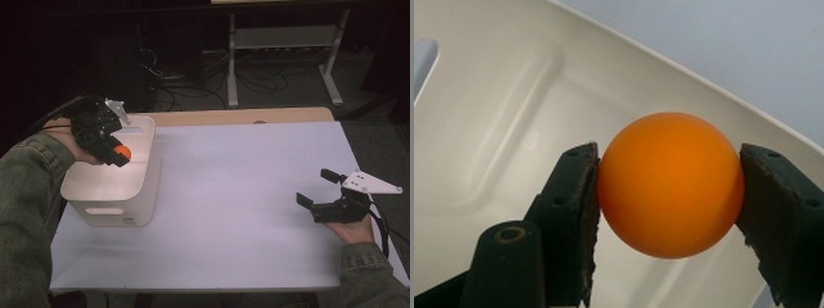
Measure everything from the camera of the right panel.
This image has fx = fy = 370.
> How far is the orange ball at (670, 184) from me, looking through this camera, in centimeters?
The orange ball at (670, 184) sits about 7.7 centimeters away.
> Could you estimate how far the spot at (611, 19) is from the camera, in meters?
Approximately 0.317 meters.
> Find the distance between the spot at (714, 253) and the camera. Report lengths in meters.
That's 0.299 meters.
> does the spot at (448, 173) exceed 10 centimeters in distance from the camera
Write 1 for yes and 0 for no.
1
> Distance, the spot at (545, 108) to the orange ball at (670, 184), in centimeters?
Somewhere around 26.5 centimeters.
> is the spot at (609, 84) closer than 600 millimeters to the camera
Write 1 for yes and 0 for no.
1
